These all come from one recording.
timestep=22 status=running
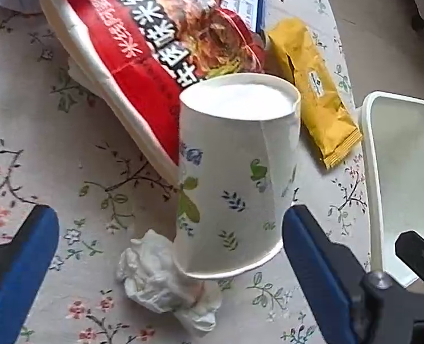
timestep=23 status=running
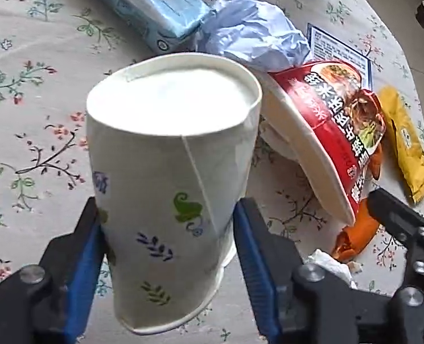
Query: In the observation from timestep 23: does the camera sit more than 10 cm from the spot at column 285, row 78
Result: yes
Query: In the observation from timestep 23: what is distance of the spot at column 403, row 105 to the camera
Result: 36.6 cm
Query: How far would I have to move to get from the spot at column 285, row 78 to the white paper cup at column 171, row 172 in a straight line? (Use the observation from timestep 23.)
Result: 17.7 cm
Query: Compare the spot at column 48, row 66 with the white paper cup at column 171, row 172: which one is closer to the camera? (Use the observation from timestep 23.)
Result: the white paper cup at column 171, row 172
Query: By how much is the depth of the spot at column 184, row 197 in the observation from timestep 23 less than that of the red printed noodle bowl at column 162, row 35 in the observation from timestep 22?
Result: 6.3 cm
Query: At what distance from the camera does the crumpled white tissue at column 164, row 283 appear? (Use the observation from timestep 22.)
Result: 17.1 cm
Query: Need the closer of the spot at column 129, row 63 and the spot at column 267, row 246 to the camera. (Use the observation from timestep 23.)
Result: the spot at column 267, row 246
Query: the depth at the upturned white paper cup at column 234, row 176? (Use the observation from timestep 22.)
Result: 14.4 cm
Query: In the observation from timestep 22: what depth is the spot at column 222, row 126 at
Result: 13.5 cm
